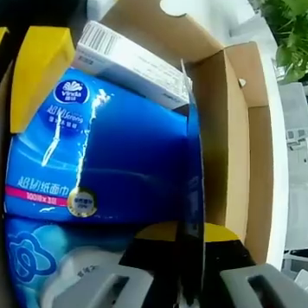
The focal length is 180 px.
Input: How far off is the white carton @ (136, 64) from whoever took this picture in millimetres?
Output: Looks like 125 millimetres.
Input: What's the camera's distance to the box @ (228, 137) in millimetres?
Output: Around 144 millimetres.
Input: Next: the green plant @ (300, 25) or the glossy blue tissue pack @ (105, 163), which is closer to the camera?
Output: The glossy blue tissue pack, it seems.
